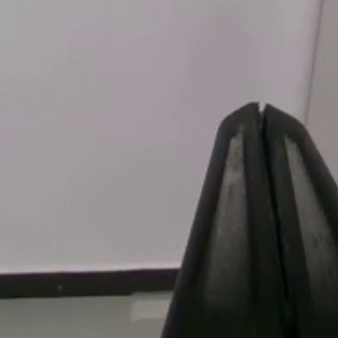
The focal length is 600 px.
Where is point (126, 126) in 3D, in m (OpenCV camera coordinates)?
(-0.061, -0.063, 0.878)

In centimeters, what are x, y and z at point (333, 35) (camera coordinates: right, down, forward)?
(19.1, -15.5, 67.1)

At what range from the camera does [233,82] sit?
2.688 feet

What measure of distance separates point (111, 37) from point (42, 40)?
0.089 m

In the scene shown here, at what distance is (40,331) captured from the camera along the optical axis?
3.735 ft

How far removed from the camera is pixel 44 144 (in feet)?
2.961

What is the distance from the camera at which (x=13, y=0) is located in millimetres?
733

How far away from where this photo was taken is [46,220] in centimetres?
103.3

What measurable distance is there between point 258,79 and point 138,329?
560 mm

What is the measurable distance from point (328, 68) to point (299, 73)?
101 millimetres

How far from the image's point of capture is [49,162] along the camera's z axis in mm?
931

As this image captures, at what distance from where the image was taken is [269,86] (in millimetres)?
823

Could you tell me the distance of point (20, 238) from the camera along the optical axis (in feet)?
3.496

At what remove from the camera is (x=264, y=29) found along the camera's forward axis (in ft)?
2.487

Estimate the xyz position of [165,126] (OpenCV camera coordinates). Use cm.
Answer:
(-0.2, -6.4, 87.8)
